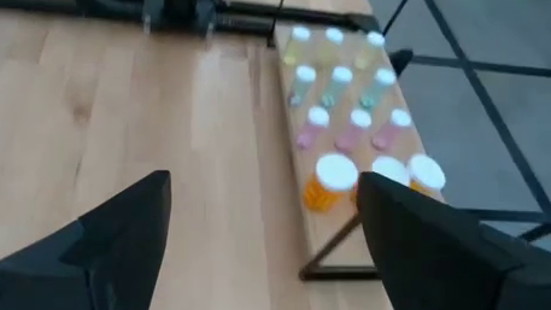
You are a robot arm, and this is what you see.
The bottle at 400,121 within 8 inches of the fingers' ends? No
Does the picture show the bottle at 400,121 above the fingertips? Yes.
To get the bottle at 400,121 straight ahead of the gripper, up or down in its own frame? In the gripper's frame, the vertical direction toward the bottle at 400,121 is down.
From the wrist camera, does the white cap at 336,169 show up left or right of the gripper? That's right.
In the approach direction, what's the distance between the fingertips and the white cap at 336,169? About 28.9 centimeters.
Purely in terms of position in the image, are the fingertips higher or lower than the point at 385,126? The fingertips are lower in the image.
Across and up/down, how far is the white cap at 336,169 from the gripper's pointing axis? Go 11.0 centimeters to the right and 13.9 centimeters down.
